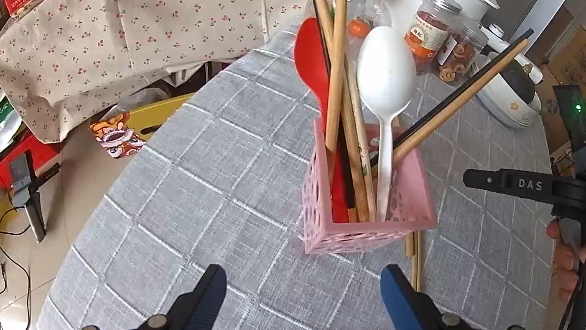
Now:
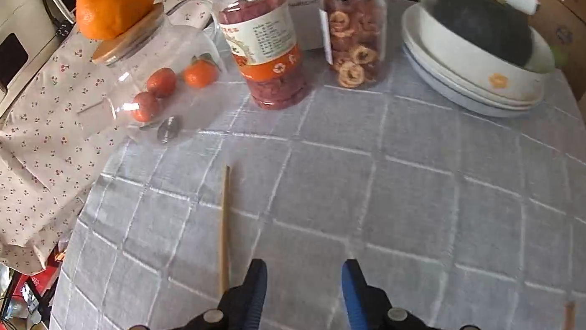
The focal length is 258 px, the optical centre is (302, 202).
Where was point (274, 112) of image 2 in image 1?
[414, 73]
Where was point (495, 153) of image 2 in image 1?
[504, 139]
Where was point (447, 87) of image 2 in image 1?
[489, 100]
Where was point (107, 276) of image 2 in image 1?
[283, 116]
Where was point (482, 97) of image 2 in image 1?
[504, 110]
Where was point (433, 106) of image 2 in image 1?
[479, 107]
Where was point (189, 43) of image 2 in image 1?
[379, 11]
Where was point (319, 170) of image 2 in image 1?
hidden
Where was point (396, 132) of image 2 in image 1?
[465, 110]
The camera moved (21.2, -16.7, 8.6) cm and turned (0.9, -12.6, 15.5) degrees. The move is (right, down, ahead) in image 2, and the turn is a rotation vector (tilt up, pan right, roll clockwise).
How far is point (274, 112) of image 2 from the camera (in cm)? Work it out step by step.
In image 1: (414, 73)
Lens distortion: too large to triangulate
Depth by eye ≈ 23.2 cm
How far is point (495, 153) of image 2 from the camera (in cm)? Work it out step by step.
In image 1: (504, 139)
Lens distortion: too large to triangulate
Depth by eye ≈ 18.0 cm
